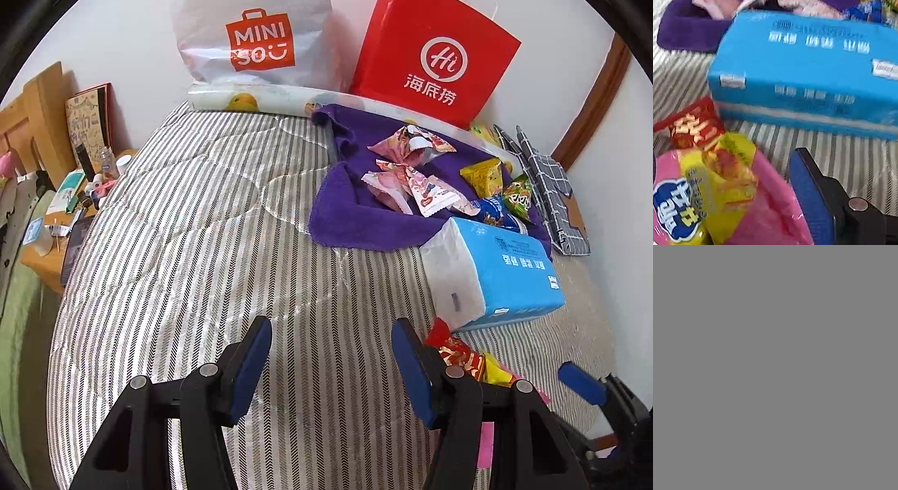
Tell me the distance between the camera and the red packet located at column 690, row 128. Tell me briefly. Approximately 18.9 centimetres.
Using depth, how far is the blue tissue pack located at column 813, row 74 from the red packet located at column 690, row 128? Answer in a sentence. I get 9.6 centimetres.
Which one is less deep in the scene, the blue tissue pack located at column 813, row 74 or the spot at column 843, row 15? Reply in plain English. Going with the blue tissue pack located at column 813, row 74.
